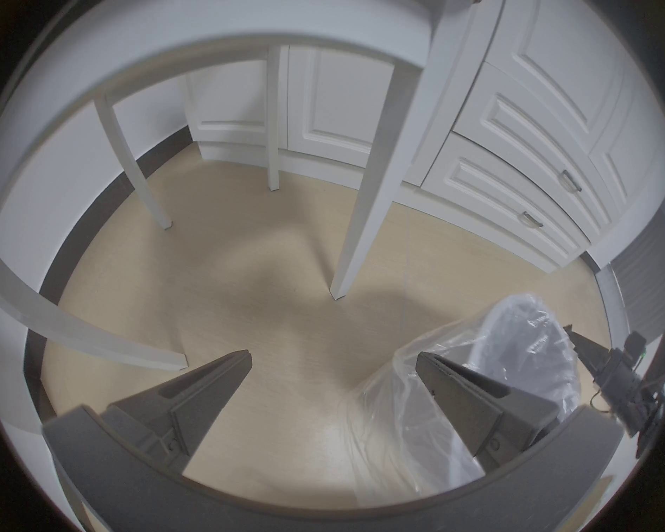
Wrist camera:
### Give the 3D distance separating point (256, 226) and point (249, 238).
0.040 m

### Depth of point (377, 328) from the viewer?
0.341 m

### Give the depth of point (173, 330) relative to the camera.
0.276 m

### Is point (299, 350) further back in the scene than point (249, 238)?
no

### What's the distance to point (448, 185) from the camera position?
0.435 m

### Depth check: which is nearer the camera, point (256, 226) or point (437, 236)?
point (256, 226)

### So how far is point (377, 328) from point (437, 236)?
0.347 m

